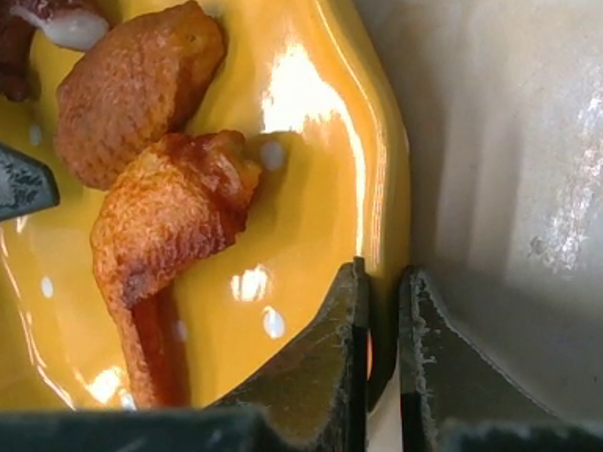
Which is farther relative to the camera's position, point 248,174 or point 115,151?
point 115,151

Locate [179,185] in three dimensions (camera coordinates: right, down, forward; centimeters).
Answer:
(-2.7, -0.9, 16.0)

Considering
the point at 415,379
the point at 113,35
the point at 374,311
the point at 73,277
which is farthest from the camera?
the point at 73,277

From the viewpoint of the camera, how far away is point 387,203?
0.133 metres

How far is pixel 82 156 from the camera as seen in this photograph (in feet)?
0.643

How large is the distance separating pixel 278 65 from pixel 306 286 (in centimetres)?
5.3

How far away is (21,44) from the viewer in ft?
0.744

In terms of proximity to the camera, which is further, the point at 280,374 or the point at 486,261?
the point at 486,261

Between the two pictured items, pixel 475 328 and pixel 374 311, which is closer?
pixel 374 311

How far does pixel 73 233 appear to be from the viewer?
23.9 cm

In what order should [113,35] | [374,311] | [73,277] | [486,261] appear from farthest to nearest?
[73,277] > [113,35] > [486,261] > [374,311]

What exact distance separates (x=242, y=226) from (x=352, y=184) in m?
0.029

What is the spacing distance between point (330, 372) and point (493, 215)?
2.44 inches

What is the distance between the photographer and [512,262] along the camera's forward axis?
132 millimetres

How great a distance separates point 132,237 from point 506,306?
90mm

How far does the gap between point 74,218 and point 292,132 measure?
4.13 inches

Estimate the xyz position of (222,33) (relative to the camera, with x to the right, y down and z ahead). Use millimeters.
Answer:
(-20, -49, 176)

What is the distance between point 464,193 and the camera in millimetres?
142

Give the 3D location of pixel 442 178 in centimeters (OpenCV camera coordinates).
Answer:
(3.1, -1.1, 14.7)

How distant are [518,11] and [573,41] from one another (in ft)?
0.048

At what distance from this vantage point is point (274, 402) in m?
0.081

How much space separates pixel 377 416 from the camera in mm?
82

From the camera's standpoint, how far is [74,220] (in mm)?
237
